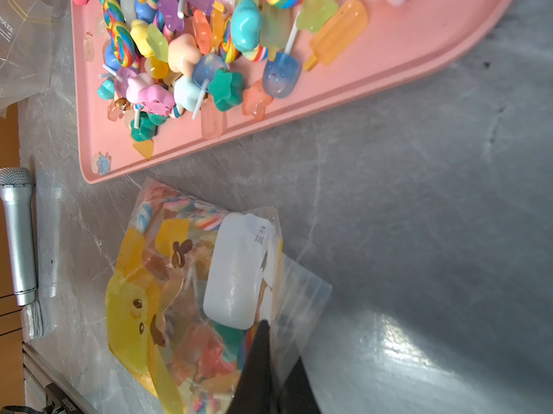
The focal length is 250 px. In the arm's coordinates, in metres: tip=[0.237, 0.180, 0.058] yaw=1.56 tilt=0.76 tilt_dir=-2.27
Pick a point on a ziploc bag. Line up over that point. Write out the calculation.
Ziploc bag: at (171, 282)
Going straight down, the gripper lands at: (328, 292)
Gap right in the image ~ -0.088 m
Gap up in the image ~ -0.004 m
Image right, in the arm's axes = (cos(yaw), sin(yaw)) = (cos(1.56), sin(1.56)) = (0.011, 1.000)
Image up, in the arm's axes = (-sin(yaw), cos(yaw)) = (-1.000, 0.011)
Move = gap right * image right + gap up * image up = -0.088 * (0.011, 1.000) + (-0.004) * (-1.000, 0.011) = (0.003, -0.088) m
Target = tip + move = (0.237, 0.180) + (0.003, -0.088) = (0.240, 0.092) m
Distance to move = sqrt(0.003**2 + (-0.088)**2) = 0.088 m
Already lined up (within 0.02 m)? 0.088 >= 0.02, so no
